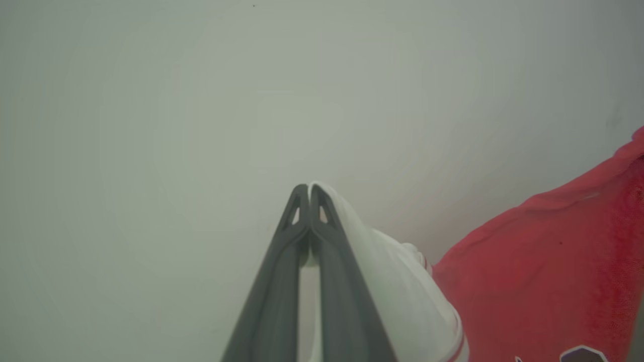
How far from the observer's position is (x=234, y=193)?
404 mm

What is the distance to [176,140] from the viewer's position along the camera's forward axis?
34.6 centimetres

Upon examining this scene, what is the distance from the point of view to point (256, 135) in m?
0.375
